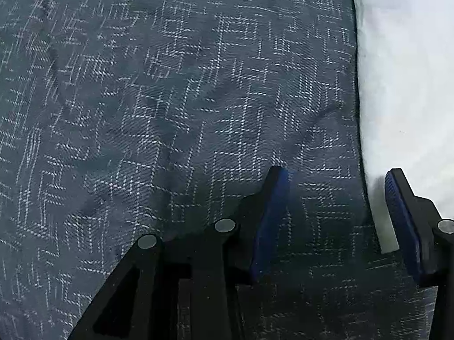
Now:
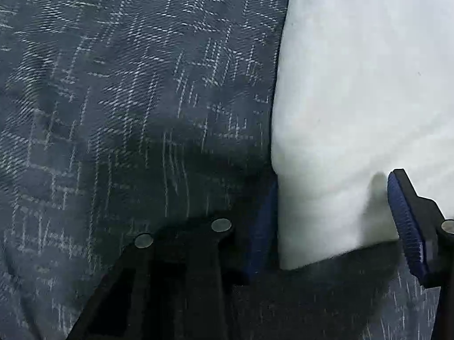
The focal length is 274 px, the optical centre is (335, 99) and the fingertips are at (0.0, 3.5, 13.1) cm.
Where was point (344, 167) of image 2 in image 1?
[426, 164]
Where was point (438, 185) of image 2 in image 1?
out of view
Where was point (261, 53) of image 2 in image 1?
[343, 82]
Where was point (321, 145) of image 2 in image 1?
[405, 149]
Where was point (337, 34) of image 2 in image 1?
[401, 58]
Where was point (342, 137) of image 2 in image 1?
[420, 141]
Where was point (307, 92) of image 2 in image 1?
[386, 108]
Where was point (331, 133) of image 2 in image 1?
[411, 138]
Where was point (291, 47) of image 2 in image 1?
[367, 75]
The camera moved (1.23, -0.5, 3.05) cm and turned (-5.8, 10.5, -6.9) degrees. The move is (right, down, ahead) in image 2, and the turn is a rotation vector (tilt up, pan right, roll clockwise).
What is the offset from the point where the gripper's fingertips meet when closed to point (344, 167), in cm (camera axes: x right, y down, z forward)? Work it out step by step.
Same point in image 1: (426, 164)
Lens distortion: too large to triangulate
Estimated depth ≈ 11.9 cm
Right of the camera = (x − centre x) × depth ÷ focal length = (344 − 335) × 11.9 ÷ 274 = 0.4 cm
Down from the camera = (y − centre y) × depth ÷ focal length = (167 − 99) × 11.9 ÷ 274 = 3.0 cm
From the fingertips = (right, down, depth) − fingertips = (0.4, 3.0, 11.9) − (0.0, 3.5, 13.1) = (0.4, -0.5, -1.2) cm
Between the fingers? yes
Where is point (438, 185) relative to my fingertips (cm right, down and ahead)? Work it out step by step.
Same point in image 1: out of view, so can't triangulate
Estimated depth ≈ 15.2 cm
Right of the camera ≈ 6.3 cm
Down from the camera ≈ 5.3 cm
From the fingertips = (right, down, depth) − fingertips = (6.3, 5.3, 15.2) − (0.0, 3.5, 13.1) = (6.3, 1.8, 2.1) cm
Between the fingers? no
